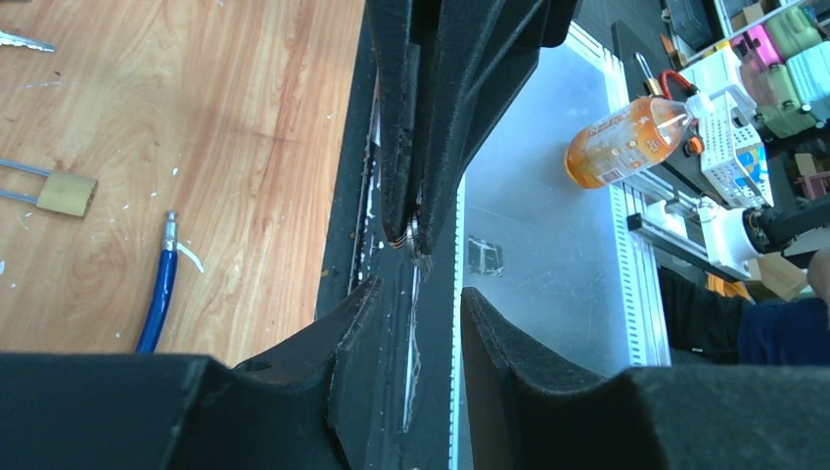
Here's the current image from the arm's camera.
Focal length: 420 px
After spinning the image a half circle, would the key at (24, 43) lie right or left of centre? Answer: Right
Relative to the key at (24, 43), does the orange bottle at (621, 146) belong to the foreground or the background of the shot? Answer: The background
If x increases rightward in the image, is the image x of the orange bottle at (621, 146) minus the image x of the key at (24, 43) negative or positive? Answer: Positive
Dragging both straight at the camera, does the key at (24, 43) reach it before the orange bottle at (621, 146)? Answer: Yes
